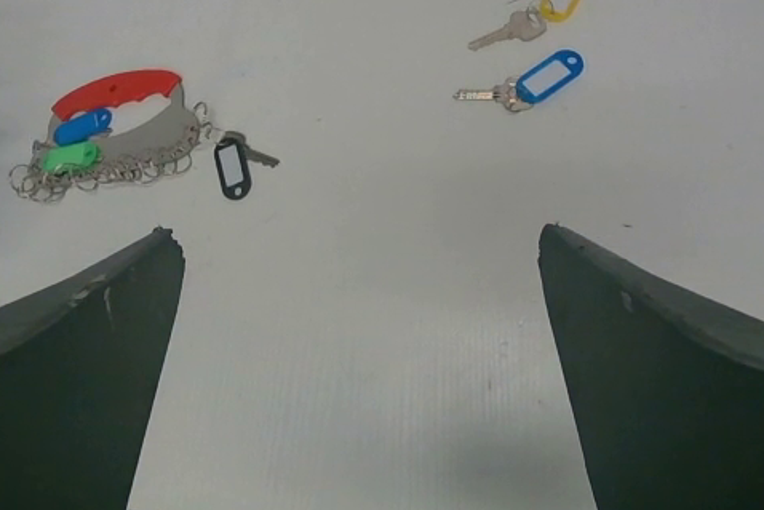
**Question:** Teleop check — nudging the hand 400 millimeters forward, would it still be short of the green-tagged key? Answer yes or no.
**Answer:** no

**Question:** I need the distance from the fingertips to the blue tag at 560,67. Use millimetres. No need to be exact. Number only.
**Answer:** 295

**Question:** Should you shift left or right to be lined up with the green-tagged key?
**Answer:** left

